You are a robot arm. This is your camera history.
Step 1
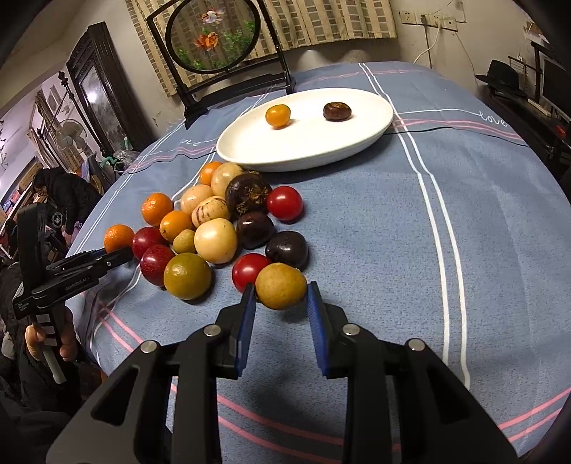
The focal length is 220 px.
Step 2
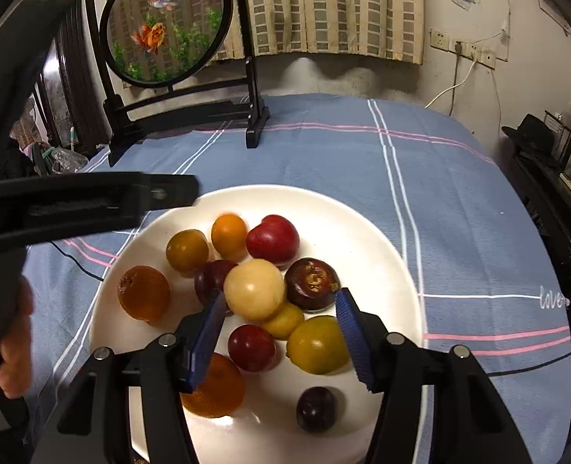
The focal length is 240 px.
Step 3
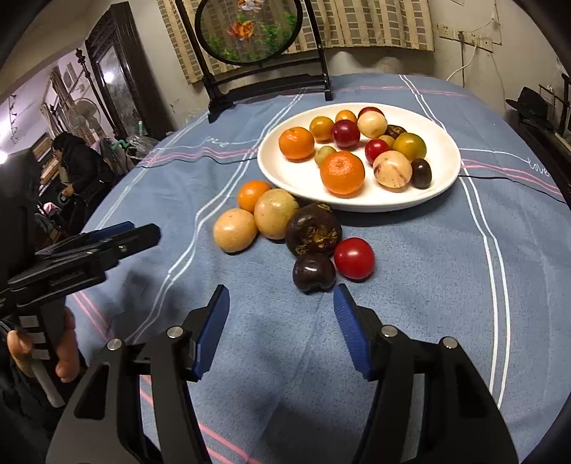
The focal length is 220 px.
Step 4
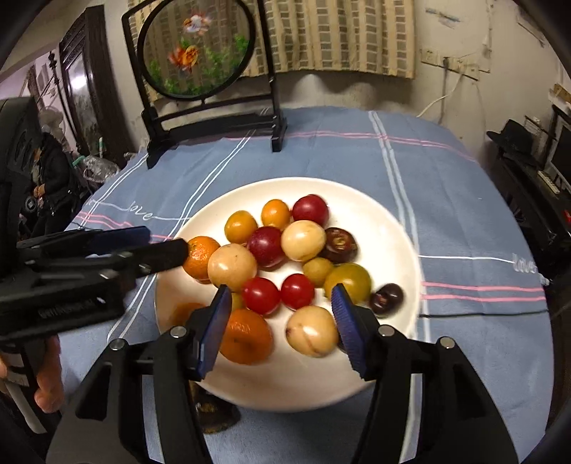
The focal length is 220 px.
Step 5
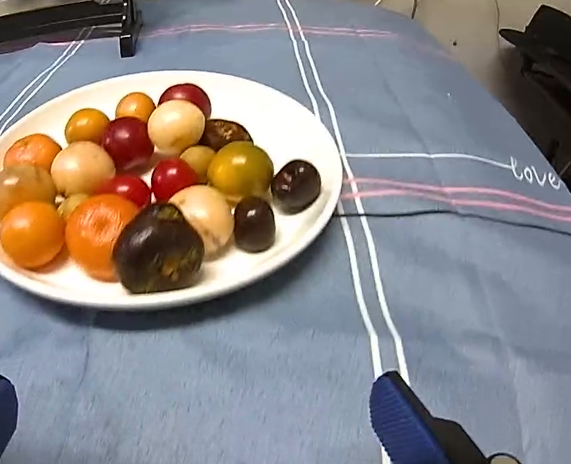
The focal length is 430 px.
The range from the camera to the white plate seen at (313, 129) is 31 centimeters.
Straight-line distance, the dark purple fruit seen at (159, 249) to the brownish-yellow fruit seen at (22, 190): 10 centimeters.
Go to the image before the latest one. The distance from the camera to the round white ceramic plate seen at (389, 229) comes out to 21 centimeters.
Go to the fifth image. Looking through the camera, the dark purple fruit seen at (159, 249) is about 19 centimeters away.
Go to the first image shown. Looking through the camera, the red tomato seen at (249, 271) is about 14 centimeters away.
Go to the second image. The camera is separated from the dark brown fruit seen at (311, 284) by 16 centimeters.
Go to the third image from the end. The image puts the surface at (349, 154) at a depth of 20 centimeters.
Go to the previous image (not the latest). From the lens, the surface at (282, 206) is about 24 centimeters away.
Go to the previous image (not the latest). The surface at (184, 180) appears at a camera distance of 37 centimeters.
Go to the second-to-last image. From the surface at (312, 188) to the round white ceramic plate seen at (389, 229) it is 11 centimeters.
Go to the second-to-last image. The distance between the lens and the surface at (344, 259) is 20 centimeters.
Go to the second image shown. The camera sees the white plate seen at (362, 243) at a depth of 19 centimeters.
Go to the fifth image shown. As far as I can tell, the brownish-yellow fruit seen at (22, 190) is 22 centimeters from the camera.
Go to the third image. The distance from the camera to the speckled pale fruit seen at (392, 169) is 19 centimeters.
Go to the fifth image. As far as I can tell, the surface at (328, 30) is 53 centimeters from the camera.
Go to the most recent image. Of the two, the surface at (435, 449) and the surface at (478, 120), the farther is the surface at (478, 120).
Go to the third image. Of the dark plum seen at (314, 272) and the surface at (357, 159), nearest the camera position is the dark plum seen at (314, 272).
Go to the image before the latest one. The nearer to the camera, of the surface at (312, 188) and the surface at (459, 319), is the surface at (459, 319).
